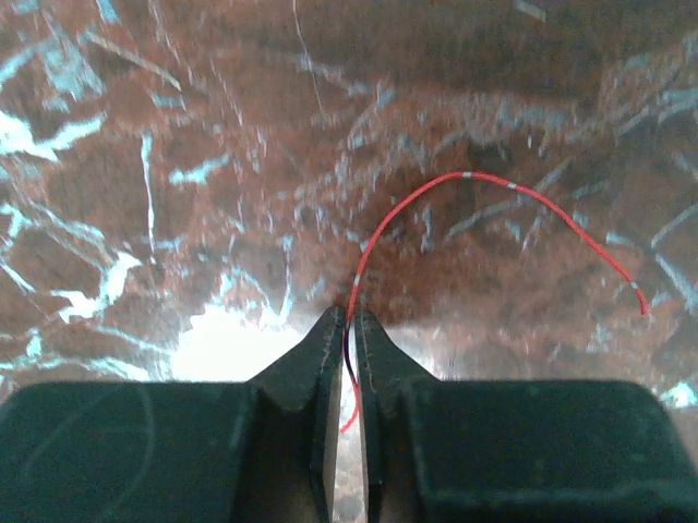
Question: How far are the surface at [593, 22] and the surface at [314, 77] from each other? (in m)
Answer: 0.079

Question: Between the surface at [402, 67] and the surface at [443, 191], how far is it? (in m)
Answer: 0.039

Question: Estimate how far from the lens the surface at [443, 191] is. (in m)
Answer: 0.135

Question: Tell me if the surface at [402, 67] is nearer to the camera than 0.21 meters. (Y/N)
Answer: Y

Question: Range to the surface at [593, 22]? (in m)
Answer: 0.117

